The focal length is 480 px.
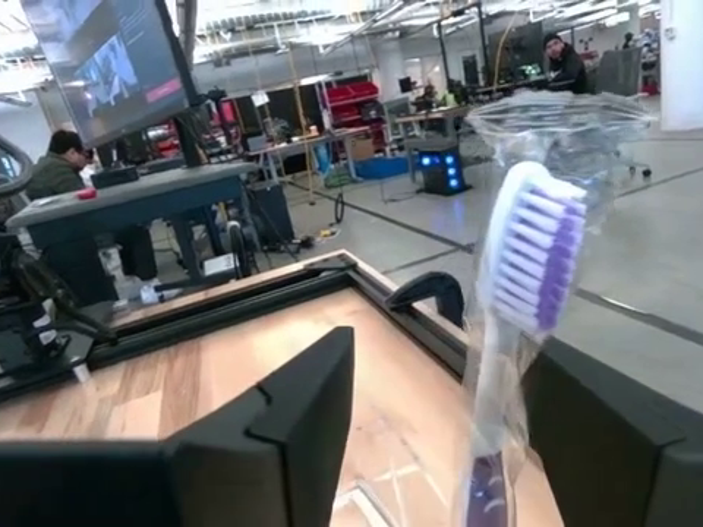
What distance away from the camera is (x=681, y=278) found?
2.160 metres

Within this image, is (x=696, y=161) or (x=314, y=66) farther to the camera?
(x=314, y=66)

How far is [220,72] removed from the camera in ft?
16.626

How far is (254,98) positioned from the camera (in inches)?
201.78

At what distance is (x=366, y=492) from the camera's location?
0.280m

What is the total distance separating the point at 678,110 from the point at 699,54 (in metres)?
0.550

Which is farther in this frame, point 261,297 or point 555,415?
point 261,297

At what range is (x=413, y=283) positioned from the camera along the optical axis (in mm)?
473

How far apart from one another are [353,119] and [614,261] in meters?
3.662

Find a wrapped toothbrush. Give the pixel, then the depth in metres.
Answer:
(517,316), 0.089 metres

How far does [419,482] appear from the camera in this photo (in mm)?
278

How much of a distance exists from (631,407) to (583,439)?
11 millimetres

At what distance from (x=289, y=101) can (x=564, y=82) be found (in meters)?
2.912

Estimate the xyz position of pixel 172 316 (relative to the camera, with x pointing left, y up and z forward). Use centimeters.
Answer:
(22.0, -6.6, 60.6)

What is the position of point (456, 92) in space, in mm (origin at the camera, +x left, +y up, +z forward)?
(-1110, 1796, 4907)

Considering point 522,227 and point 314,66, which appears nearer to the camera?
point 522,227

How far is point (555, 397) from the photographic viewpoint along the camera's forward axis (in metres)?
0.082

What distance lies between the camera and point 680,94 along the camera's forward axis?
4.681 meters
